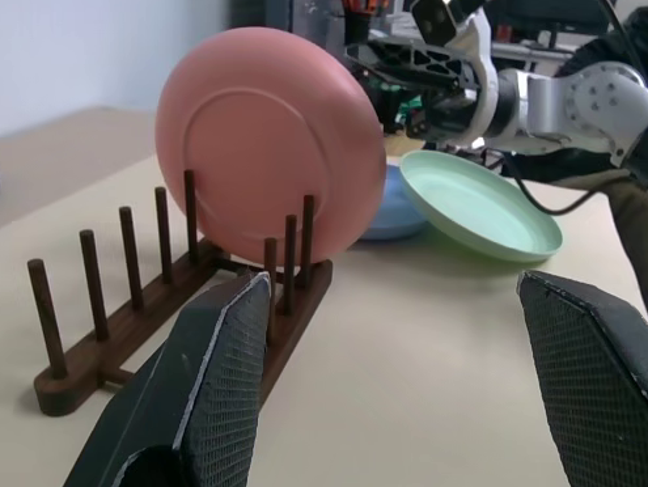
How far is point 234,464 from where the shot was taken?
76mm

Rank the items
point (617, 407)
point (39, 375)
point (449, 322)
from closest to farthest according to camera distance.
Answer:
point (617, 407) → point (39, 375) → point (449, 322)

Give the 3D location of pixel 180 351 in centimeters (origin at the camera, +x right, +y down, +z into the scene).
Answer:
(-2.0, 1.5, 7.2)

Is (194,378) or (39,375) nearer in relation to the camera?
(194,378)

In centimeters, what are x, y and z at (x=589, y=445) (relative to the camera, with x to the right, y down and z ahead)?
(3.8, 2.9, 7.3)

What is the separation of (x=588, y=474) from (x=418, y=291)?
37.7 centimetres

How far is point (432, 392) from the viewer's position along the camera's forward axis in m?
0.341

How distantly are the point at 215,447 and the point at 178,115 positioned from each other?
0.349m

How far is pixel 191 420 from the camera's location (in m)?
0.063

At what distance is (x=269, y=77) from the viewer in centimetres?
35.3

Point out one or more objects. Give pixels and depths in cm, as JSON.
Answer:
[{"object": "green plate", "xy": [478, 202], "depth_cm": 62.1}, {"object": "wooden dish rack", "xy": [164, 309], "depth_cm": 38.2}, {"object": "pink plate", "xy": [265, 144], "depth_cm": 37.3}]

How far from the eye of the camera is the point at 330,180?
371 mm

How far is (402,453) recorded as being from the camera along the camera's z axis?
294 millimetres

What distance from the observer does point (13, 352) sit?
0.348 meters

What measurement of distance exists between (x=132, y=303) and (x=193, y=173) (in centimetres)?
10.4

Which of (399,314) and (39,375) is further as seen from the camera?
(399,314)

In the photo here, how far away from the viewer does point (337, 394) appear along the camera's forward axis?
0.333 m

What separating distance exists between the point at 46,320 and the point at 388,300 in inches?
9.81
